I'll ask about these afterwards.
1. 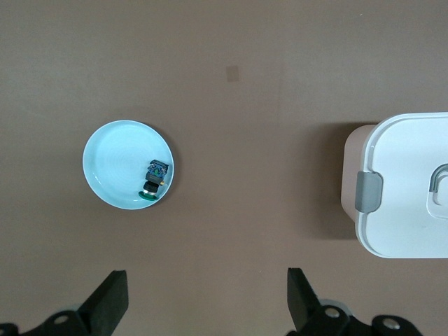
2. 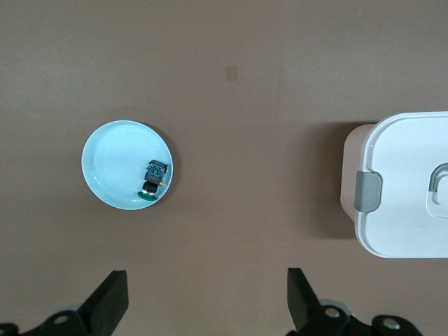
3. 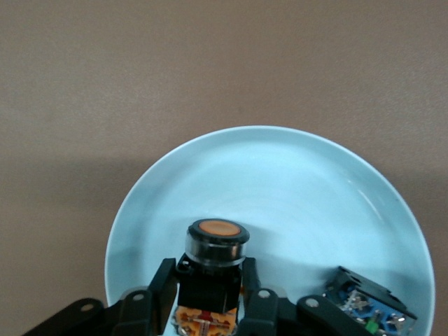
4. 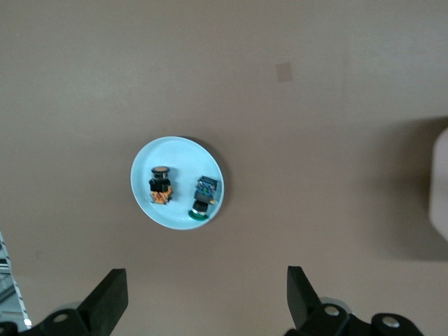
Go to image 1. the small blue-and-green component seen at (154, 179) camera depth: 54.1 centimeters
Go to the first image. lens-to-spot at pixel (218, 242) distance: 60.1 centimeters
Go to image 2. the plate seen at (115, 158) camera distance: 55.8 centimeters
